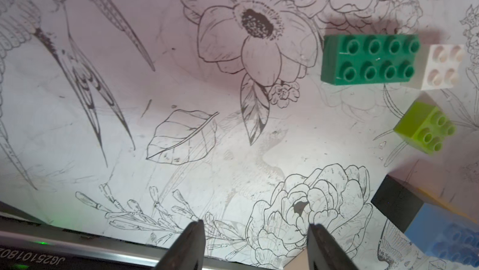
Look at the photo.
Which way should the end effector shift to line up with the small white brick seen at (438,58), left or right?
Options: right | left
right
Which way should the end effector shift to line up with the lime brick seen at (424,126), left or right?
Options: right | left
right
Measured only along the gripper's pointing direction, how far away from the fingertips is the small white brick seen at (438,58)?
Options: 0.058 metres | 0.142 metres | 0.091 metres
0.091 metres
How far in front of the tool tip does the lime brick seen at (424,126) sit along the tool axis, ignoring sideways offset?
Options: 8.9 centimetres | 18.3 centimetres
8.9 centimetres
